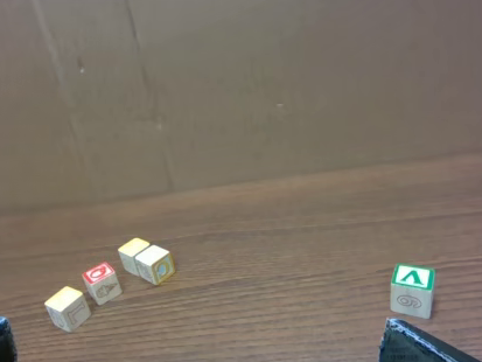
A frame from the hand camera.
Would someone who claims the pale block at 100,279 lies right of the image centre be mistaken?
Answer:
yes
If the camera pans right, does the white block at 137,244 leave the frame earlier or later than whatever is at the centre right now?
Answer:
earlier
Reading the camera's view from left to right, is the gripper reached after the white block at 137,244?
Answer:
yes
